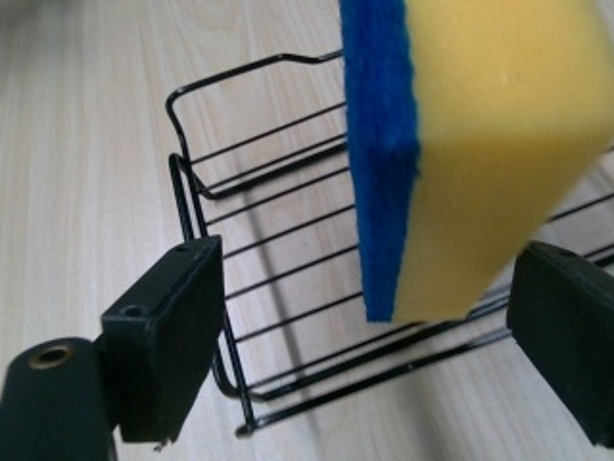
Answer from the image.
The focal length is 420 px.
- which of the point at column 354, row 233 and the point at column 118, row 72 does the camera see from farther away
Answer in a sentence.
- The point at column 118, row 72 lies farther out.
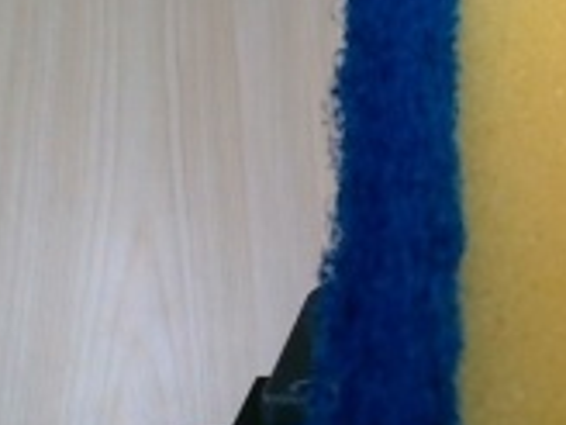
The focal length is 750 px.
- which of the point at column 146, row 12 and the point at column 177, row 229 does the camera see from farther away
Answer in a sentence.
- The point at column 146, row 12 lies farther out.
